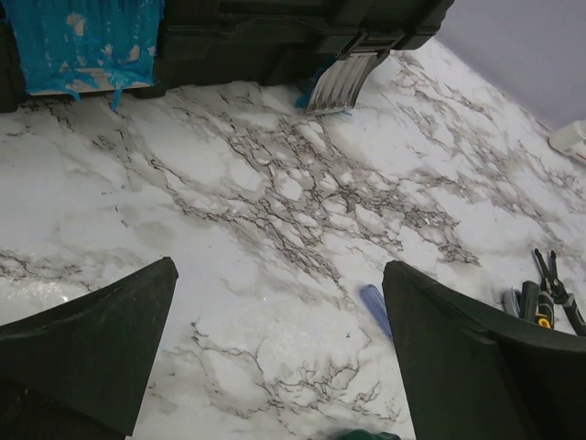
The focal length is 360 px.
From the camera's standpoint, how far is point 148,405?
22.8 centimetres

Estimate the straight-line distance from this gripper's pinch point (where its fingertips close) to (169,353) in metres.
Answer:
0.140

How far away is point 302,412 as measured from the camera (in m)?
0.272

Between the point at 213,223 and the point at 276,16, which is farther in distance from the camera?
the point at 213,223

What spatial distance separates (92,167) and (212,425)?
0.653 feet

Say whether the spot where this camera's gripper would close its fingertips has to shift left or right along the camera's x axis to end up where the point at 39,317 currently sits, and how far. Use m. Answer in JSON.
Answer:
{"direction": "left", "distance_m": 0.056}

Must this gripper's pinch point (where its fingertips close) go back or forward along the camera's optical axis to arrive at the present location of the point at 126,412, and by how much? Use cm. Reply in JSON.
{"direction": "back", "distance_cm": 4.3}

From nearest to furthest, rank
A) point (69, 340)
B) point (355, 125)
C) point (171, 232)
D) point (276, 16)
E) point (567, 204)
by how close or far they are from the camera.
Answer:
point (69, 340), point (276, 16), point (171, 232), point (355, 125), point (567, 204)

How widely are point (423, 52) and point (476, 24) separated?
3.64 inches

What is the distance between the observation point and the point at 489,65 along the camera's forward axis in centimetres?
56.6

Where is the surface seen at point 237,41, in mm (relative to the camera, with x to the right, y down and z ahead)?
(-37, -117, 229)

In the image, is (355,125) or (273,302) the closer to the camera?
(273,302)

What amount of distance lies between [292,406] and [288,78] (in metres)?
0.293

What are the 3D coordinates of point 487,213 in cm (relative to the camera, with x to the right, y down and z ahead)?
(24.9, -1.5, 46.2)

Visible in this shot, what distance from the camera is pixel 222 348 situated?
0.259 m

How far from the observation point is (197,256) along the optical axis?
0.888ft

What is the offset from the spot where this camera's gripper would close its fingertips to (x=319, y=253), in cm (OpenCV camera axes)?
(2.8, 0.7, 17.3)

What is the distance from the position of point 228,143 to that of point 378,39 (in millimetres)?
153

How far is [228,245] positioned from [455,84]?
1.426 ft

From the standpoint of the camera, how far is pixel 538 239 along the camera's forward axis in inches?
19.69

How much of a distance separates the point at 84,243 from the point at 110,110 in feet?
0.346

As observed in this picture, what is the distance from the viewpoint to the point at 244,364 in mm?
263

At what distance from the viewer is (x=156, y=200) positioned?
26.9cm

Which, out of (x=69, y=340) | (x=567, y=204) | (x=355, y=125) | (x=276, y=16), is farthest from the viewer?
(x=567, y=204)

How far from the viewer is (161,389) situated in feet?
0.767

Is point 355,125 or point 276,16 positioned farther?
point 355,125

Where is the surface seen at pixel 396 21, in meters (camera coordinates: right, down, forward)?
(0.083, -0.167, 0.293)
